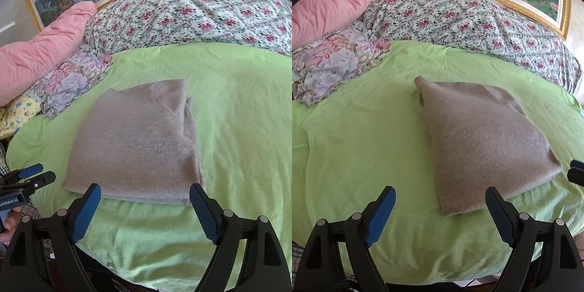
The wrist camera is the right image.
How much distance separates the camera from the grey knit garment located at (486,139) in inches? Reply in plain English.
I'd estimate 7.2 inches.
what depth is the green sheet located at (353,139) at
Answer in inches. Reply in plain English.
8.4 inches from the camera.
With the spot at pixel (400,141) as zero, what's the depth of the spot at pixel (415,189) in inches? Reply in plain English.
My estimate is -2.0 inches.
